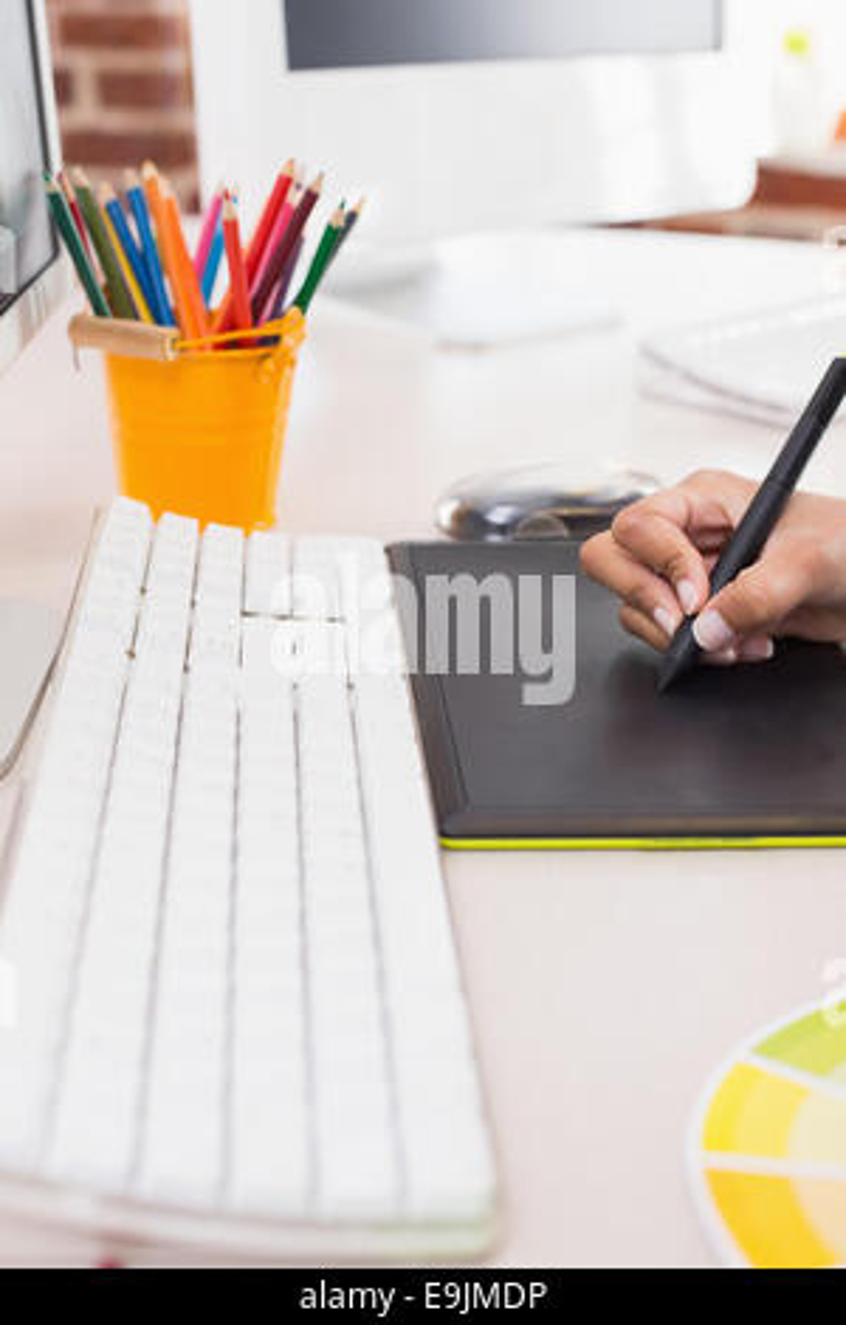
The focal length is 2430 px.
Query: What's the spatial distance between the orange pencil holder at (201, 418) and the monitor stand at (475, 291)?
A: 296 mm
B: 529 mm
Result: B
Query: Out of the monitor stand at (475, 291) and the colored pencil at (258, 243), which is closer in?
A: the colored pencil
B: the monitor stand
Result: A
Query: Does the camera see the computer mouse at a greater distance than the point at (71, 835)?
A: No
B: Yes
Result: B
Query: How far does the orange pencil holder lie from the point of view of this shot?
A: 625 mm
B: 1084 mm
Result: B
